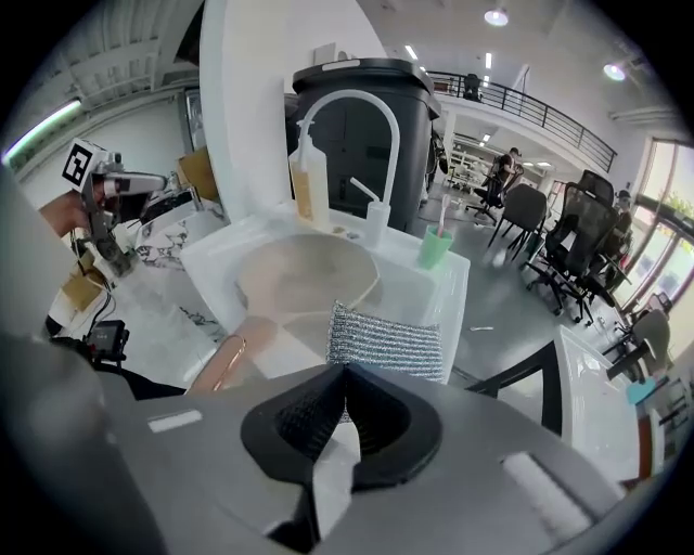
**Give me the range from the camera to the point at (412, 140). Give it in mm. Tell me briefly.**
Maybe 444 mm.

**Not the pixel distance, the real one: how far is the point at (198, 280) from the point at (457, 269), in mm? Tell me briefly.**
Somewhere around 651 mm.

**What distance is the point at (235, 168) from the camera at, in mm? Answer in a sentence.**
I'd say 433 mm.

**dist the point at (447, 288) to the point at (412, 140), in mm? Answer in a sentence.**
I get 521 mm.

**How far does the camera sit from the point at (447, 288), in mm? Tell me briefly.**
Somewhere near 337 mm.

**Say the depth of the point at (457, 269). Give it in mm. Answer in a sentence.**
The depth is 372 mm.

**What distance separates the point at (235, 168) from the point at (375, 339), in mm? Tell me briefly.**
Roughly 670 mm in a straight line.

